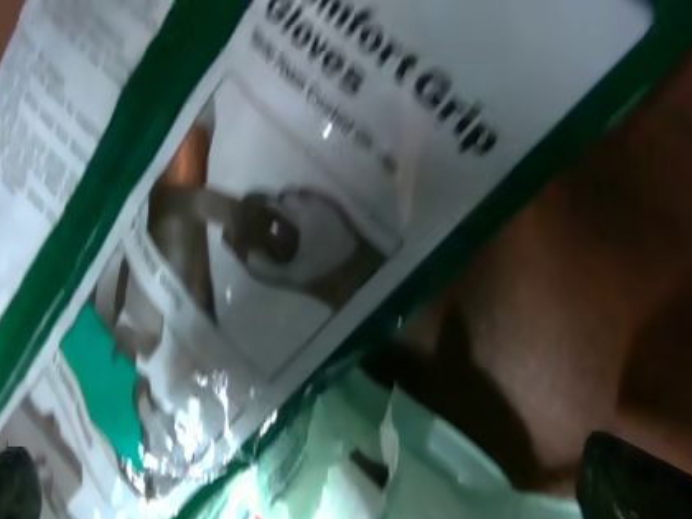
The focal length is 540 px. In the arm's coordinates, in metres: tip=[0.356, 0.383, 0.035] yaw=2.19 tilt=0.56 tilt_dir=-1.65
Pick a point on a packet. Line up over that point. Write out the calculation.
Packet: pixel (130, 317)
Spot straight below the gripper: (327, 459)
Offset right in the picture ≈ -0.049 m
Offset up in the picture ≈ 0.026 m
Picture right, in the arm's axes = (cos(yaw), sin(yaw)) = (cos(2.19), sin(2.19)) = (-0.580, 0.814)
Picture up, in the arm's axes = (-sin(yaw), cos(yaw)) = (-0.814, -0.580)
Move = offset right × picture right + offset up × picture up = -0.049 × (-0.580, 0.814) + 0.026 × (-0.814, -0.580) = (0.007, -0.055) m
New position = tip + move = (0.356, 0.383) + (0.007, -0.055) = (0.363, 0.328) m
Length of the move = √(0.007² + (-0.055)²) = 0.055 m
Lined up before the move (within 0.02 m)? 0.055 ≥ 0.02, so no
